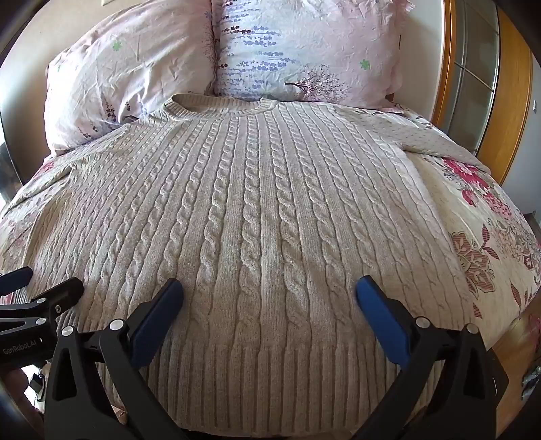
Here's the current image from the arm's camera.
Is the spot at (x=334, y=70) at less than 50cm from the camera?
Yes
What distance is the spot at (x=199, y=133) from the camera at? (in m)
0.270m
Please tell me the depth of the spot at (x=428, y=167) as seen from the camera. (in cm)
21.1cm
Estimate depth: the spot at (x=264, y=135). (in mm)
250mm
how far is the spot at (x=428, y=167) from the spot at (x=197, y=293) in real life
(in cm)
29.3cm
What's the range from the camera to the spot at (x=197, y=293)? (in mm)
103mm
